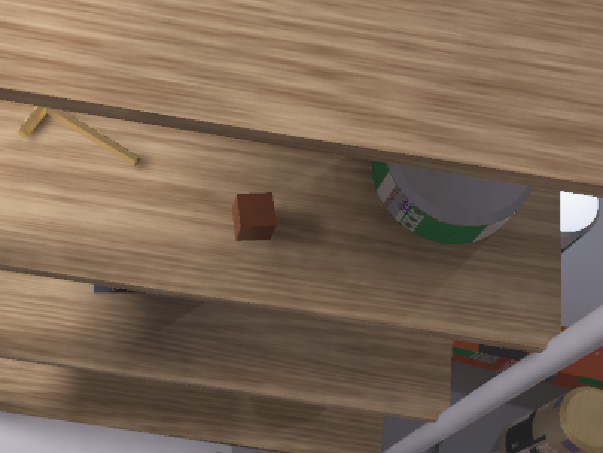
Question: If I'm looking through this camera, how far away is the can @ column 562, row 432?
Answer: The distance from the camera to the can @ column 562, row 432 is 811 mm.

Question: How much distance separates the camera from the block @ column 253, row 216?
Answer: Along the camera's viewing axis, the block @ column 253, row 216 is 532 mm out.

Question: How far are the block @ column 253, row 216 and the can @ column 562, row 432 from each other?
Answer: The distance separating the block @ column 253, row 216 and the can @ column 562, row 432 is roughly 400 mm.

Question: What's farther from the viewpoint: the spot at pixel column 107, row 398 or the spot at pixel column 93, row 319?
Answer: Of the spot at pixel column 107, row 398 and the spot at pixel column 93, row 319, the more remote from the camera is the spot at pixel column 107, row 398.

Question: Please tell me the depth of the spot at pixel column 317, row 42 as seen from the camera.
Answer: The scene depth at the spot at pixel column 317, row 42 is 383 mm.

